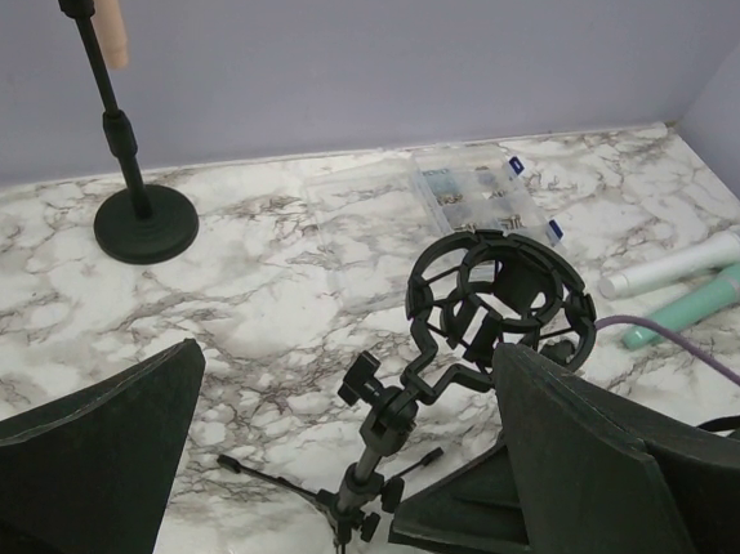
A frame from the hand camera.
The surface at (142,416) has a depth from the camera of 4 inches.
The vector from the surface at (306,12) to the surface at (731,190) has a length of 28 inches.
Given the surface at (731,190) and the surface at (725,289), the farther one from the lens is the surface at (731,190).
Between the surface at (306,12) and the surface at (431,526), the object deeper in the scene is the surface at (306,12).
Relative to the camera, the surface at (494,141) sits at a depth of 30 inches.
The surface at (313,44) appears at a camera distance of 23 inches.
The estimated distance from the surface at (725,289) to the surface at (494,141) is 14 inches.
